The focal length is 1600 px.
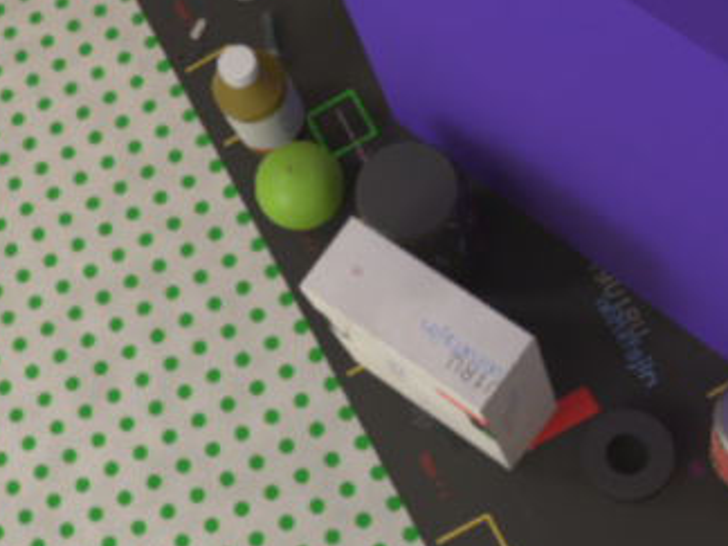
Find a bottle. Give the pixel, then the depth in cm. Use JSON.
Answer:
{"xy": [259, 99], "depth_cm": 127.5}

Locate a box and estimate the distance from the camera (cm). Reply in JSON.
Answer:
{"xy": [432, 342], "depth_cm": 106.9}

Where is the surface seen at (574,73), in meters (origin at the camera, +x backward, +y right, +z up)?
(-0.927, 0.120, 0.114)

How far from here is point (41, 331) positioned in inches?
94.40

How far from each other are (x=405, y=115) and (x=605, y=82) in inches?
16.76

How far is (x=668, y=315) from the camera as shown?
49.62 inches

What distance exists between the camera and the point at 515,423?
116.4 centimetres

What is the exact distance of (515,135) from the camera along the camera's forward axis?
1130 mm

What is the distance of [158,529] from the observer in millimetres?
2274

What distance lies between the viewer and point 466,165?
1.312 metres

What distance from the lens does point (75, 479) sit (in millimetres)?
2318

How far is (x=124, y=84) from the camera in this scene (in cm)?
249.6

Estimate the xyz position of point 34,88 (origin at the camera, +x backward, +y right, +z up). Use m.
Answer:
(-2.524, -0.523, 0.293)
